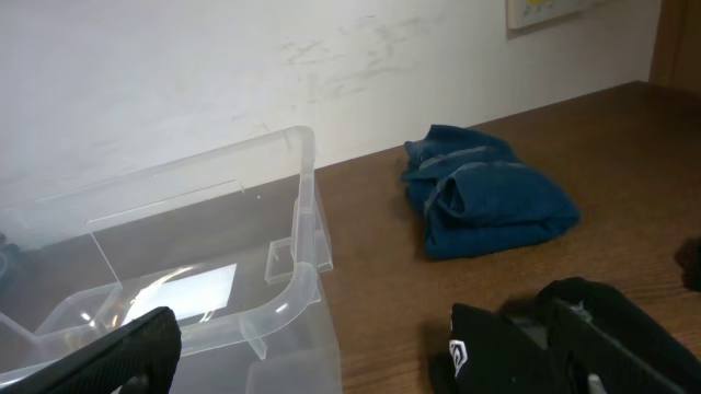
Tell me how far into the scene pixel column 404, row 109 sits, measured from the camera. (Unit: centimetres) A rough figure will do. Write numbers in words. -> sixty centimetres
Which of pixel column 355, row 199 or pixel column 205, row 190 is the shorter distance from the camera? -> pixel column 205, row 190
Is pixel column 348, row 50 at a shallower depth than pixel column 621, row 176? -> no
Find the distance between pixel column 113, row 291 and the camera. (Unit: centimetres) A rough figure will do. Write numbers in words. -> forty-five centimetres
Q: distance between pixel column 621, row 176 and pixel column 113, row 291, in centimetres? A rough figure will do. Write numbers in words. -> sixty-two centimetres
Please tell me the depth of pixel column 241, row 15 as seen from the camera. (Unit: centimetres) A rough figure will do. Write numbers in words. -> fifty-one centimetres
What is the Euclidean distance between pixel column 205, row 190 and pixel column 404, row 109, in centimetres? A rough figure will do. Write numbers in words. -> thirty-four centimetres
